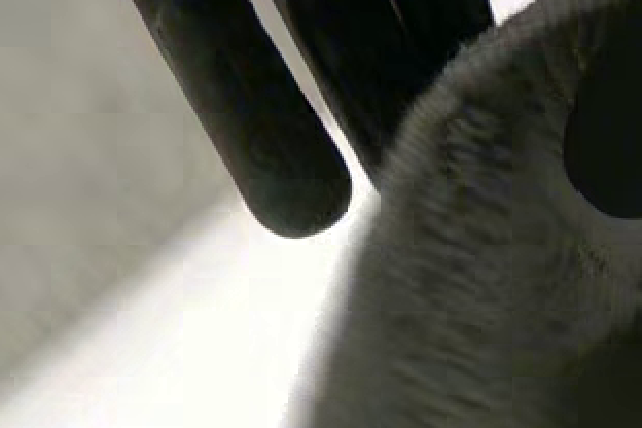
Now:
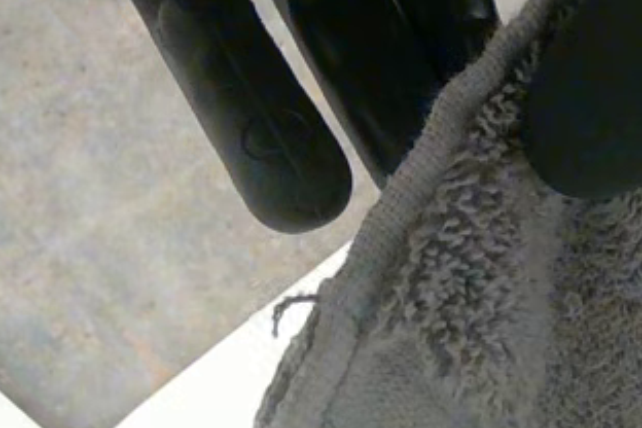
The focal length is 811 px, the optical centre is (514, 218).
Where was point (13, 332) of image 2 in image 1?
out of view
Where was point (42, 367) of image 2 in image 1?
out of view
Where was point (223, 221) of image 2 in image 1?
out of view
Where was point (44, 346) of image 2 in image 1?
out of view
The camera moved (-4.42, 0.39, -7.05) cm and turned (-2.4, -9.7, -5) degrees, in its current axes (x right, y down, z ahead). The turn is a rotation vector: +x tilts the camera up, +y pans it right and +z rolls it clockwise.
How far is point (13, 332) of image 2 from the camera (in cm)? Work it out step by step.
Match in image 1: out of view, so can't triangulate
Estimated depth ~ 58.2 cm
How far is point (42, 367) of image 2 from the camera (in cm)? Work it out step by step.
Match in image 1: out of view, so can't triangulate
Estimated depth ~ 59.3 cm
